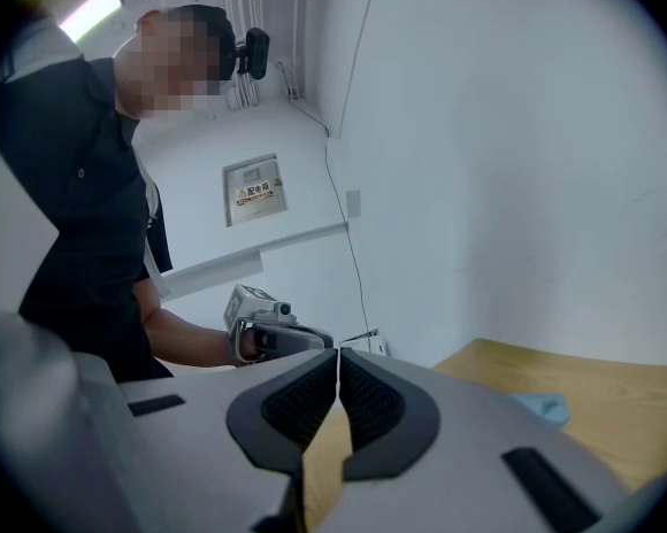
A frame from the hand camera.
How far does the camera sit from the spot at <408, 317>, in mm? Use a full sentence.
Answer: Measured from the camera, the spot at <408, 317> is 848 millimetres away.
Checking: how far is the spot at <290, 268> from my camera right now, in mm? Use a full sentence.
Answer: The estimated depth of the spot at <290, 268> from the camera is 1147 millimetres.
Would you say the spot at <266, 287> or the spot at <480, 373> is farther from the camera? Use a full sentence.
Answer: Between the spot at <266, 287> and the spot at <480, 373>, the object deeper in the scene is the spot at <266, 287>.
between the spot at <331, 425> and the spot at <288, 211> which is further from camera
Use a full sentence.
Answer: Out of the spot at <331, 425> and the spot at <288, 211>, the one further from the camera is the spot at <288, 211>.
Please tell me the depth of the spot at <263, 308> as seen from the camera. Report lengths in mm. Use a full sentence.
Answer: The picture puts the spot at <263, 308> at a depth of 264 millimetres.
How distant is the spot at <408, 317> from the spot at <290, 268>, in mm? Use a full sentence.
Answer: The actual distance between the spot at <290, 268> and the spot at <408, 317> is close to 789 millimetres.
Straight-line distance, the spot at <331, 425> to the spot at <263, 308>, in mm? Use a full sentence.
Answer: The segment joining the spot at <331, 425> and the spot at <263, 308> has a length of 359 millimetres.
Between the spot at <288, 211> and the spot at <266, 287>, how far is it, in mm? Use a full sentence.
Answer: The 3D distance between the spot at <266, 287> and the spot at <288, 211> comes to 544 millimetres.
